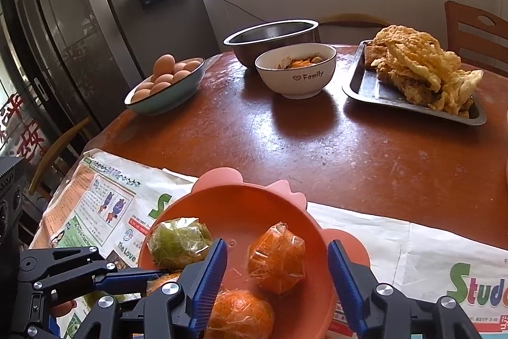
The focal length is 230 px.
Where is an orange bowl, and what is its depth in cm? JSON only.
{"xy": [235, 203], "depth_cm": 18.9}
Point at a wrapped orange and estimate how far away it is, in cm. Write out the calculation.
Position in the image: (278, 257)
Edge pixels: (258, 239), (299, 281)
Size in the image = √((299 - 258)² + (281 - 239)²) = 59 px
Actual size ≈ 3.5 cm
Depth = focal length × actual size / size in the image = 230 × 3.5 / 59 = 13.6 cm
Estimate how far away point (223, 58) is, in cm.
53.7
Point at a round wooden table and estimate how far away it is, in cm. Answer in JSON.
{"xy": [354, 158], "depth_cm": 21.7}
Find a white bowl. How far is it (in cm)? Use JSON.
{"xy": [296, 70], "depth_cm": 24.7}
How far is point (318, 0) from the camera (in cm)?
79.2
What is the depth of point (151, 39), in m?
0.671
